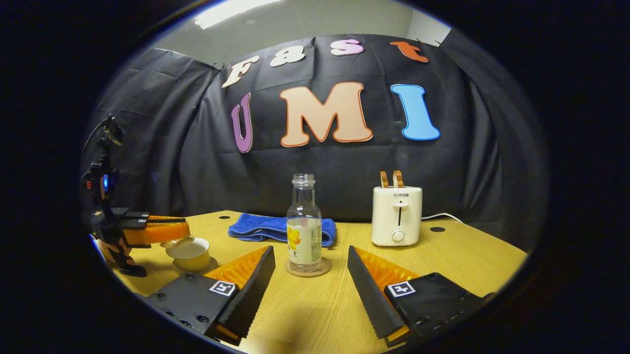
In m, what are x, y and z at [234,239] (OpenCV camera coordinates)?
(-0.241, 0.198, 0.387)

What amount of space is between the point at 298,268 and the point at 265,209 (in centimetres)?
51.2

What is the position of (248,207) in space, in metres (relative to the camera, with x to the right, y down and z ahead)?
(-0.339, 0.152, 0.736)

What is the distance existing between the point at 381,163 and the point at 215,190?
34.44 inches

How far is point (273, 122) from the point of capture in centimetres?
64.8

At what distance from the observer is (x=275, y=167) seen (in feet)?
2.17

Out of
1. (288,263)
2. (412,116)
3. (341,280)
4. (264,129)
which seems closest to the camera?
(341,280)

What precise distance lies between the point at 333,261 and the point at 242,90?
1022 mm

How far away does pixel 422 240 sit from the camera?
33.0 cm

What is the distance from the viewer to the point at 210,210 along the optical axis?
0.77 m

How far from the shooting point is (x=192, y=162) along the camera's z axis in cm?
72.3

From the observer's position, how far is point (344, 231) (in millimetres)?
497

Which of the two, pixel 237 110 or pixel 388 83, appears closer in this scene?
pixel 388 83

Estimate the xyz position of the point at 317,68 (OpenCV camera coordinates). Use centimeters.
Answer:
(1.3, -63.8, 58.1)

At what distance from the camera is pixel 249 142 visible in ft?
2.16

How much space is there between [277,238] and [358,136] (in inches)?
19.02

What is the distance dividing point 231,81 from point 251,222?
1050 millimetres

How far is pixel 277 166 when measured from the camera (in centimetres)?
65.8

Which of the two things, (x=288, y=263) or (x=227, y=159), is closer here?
(x=288, y=263)

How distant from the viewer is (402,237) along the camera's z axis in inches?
11.92

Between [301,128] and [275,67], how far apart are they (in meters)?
0.53

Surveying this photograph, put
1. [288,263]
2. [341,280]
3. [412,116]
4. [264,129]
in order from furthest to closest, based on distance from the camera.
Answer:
[264,129]
[412,116]
[288,263]
[341,280]

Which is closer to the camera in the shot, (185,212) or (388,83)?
(388,83)
